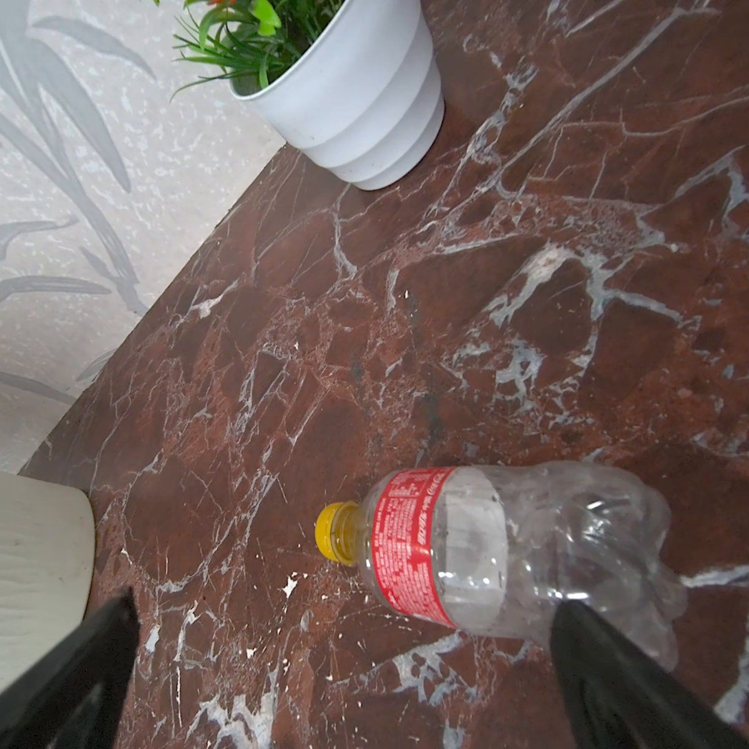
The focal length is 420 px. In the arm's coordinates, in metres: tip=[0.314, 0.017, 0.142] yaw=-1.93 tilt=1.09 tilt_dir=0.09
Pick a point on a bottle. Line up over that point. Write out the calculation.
Bottle: pixel (472, 547)
Where the gripper would land: (474, 611)
Gap right in the picture ~ 0.005 m
Gap up in the picture ~ 0.019 m
Picture right, in the arm's axes = (cos(yaw), sin(yaw)) = (cos(-1.93), sin(-1.93)) = (-0.352, -0.936)
Picture up, in the arm's axes = (-sin(yaw), cos(yaw)) = (0.936, -0.352)
Move = gap right * picture right + gap up * picture up = 0.005 * (-0.352, -0.936) + 0.019 * (0.936, -0.352) = (0.016, -0.011) m
Target = tip + move = (0.314, 0.017) + (0.016, -0.011) = (0.330, 0.006) m
Distance to move = sqrt(0.016**2 + (-0.011)**2) = 0.019 m
Lined up to begin with (within 0.02 m)? 0.019 < 0.02, so yes
